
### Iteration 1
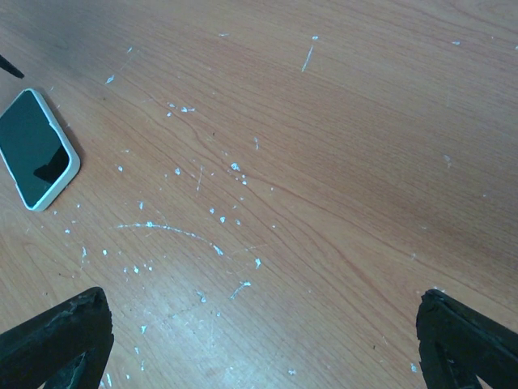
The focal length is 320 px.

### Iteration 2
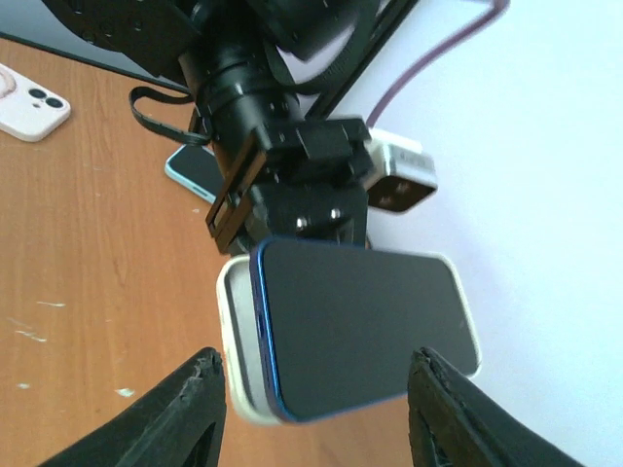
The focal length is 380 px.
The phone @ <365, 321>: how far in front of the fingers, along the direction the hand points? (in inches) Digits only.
2.5

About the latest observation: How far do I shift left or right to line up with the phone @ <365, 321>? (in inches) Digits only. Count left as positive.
-0.9

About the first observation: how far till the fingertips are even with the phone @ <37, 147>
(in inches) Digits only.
10.0

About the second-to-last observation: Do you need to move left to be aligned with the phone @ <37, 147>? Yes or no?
Yes

